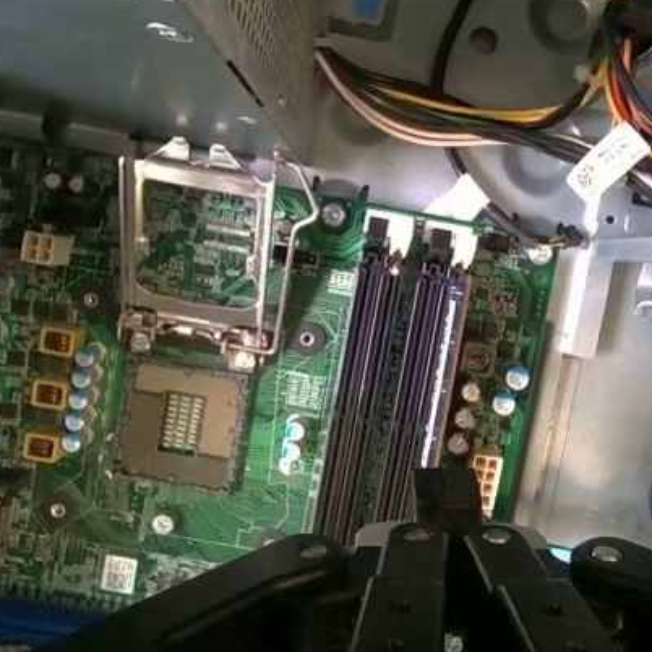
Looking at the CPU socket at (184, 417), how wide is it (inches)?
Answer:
I'd estimate 1.6 in.
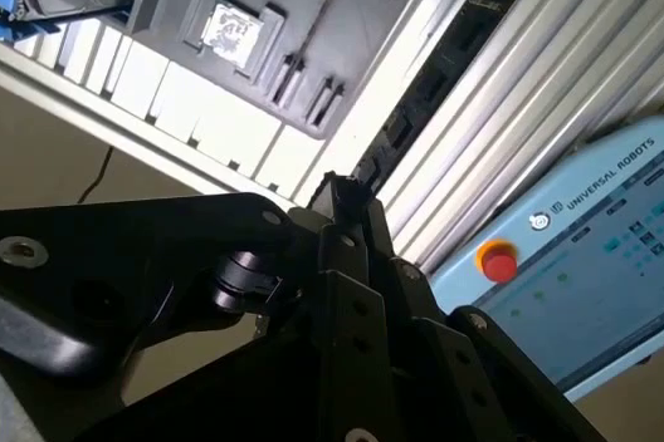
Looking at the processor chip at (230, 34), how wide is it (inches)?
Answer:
I'd estimate 1.5 in.
